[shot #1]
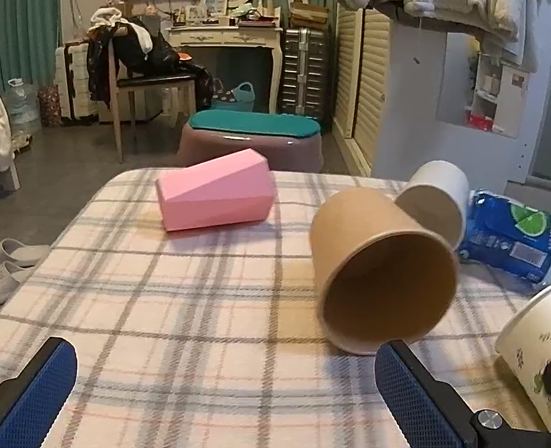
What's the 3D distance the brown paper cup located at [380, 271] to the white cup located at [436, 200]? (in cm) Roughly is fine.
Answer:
It comes to 8 cm.
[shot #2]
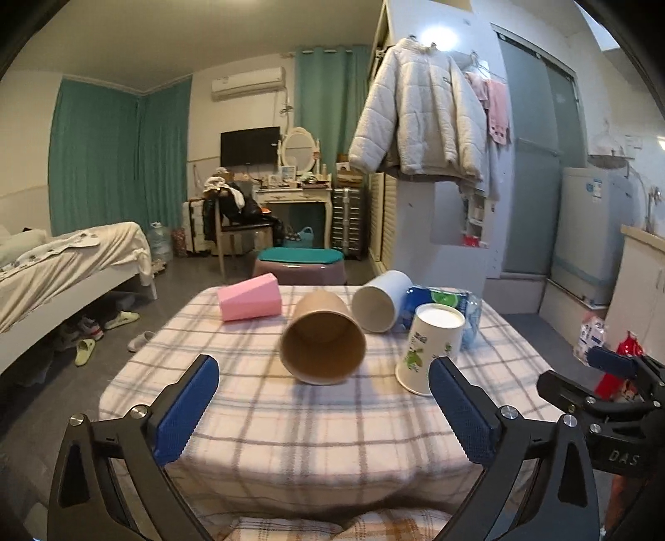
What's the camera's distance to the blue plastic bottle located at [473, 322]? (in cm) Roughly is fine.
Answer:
30 cm.
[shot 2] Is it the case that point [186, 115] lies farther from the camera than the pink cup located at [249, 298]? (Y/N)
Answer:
Y
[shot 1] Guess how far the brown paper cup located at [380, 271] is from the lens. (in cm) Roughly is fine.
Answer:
Around 27 cm.
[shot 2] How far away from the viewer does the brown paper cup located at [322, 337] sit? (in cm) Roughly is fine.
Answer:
Roughly 33 cm.
